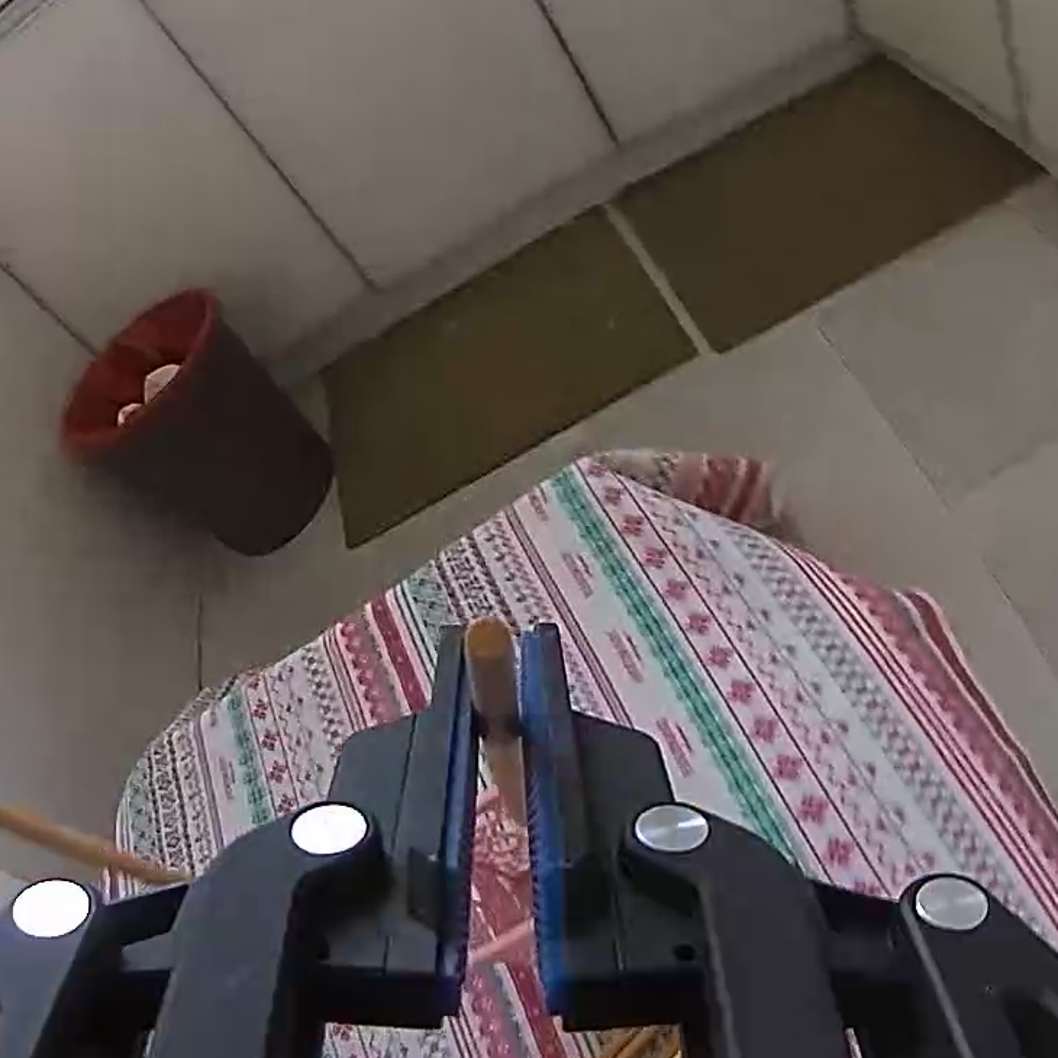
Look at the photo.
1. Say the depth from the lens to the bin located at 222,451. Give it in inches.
I'd estimate 41.9 in.
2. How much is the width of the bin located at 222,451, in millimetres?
I'd put it at 222 mm.
